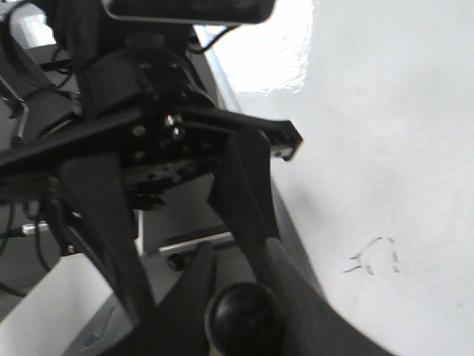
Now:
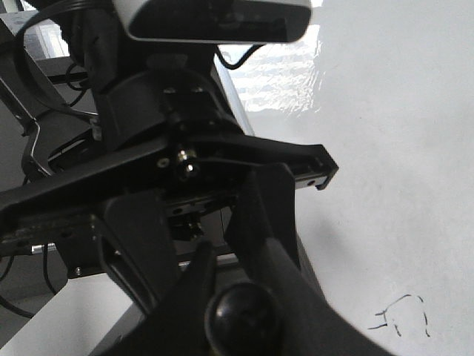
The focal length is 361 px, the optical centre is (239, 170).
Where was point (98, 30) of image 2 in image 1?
moved
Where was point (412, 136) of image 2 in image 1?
[383, 94]
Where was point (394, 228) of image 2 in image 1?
[367, 180]
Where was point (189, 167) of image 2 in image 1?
moved
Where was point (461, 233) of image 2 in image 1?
[428, 176]
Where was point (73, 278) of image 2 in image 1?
[66, 255]
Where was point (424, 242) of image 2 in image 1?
[394, 189]
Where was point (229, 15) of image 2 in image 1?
moved
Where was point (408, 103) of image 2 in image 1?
[380, 63]
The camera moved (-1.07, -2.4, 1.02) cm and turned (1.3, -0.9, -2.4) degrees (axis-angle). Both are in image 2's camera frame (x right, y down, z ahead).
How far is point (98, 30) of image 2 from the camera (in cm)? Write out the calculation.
Same point in image 1: it moved, so can't triangulate
Depth ≈ 18.8 cm
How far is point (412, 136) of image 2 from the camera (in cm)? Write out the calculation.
Same point in image 1: (383, 94)
Lens distortion: small
With the camera's turn undone = (383, 94) rotated by (-1.3, 0.9, 2.4) degrees = (392, 108)
Disparity in y = 108 − 136 = -28 px
Pixels from centre = 108 − 170 = -62 px
Depth = (focal length × move down − pixels from centre × move ahead) / disparity = (361 × (-2.4) − (-62) × 1.02) / (-28) = (-866.4 − (-63.24)) / (-28) = -803.16 / (-28) = 28.7 cm
